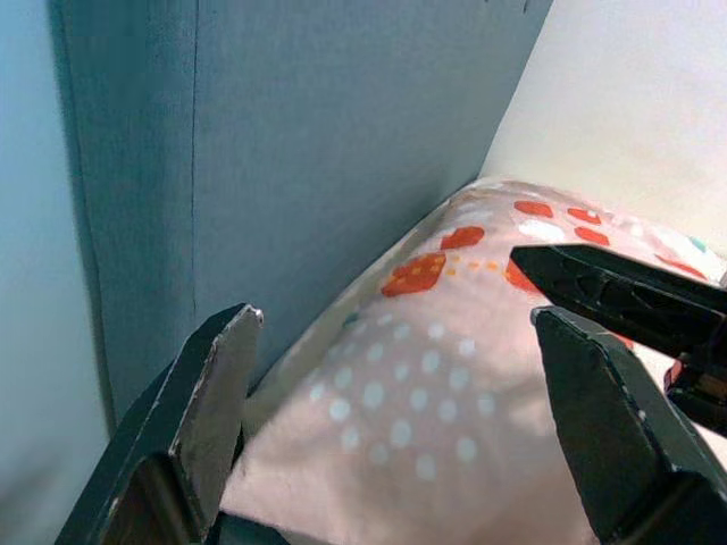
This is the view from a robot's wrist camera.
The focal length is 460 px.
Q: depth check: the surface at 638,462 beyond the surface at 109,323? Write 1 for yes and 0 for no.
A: 0
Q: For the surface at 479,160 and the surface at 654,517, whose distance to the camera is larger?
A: The surface at 479,160.
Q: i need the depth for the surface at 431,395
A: 299 millimeters.
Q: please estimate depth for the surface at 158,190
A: 268 millimeters.
